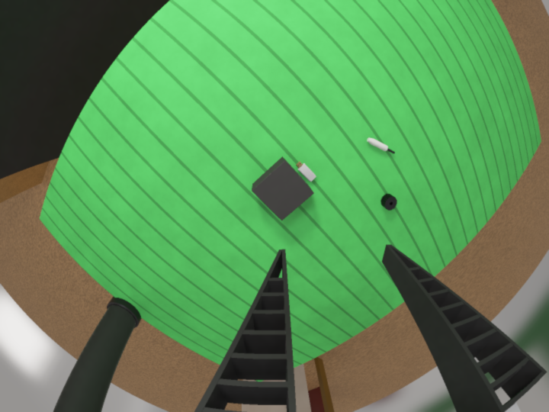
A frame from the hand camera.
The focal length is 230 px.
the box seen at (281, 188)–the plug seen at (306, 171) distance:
5.2 centimetres
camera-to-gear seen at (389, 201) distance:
34.1 centimetres
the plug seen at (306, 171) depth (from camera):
32.7 centimetres
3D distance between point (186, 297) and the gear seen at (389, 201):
42.0 centimetres
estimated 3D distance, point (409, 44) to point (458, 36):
14.4 centimetres
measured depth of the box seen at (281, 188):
30.2 centimetres
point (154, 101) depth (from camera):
28.1 centimetres
